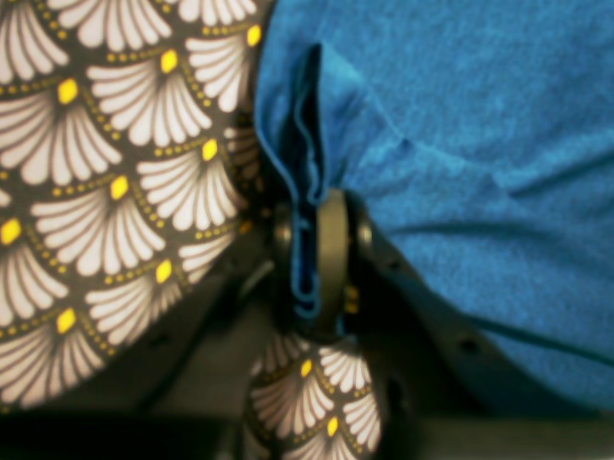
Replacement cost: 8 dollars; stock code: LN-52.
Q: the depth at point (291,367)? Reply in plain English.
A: Its depth is about 12.2 cm.
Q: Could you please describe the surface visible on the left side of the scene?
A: It is a dark surface with a pattern of pale, fan-shaped motifs and yellow accents.
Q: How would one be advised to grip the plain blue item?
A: Pinch a raised fold gently
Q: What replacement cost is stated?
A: 8 dollars
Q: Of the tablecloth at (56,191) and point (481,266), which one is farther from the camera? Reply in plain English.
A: The farther one is point (481,266).
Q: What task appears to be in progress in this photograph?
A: Grasping or folding a cloth
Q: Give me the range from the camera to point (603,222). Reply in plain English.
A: 15.1 cm.
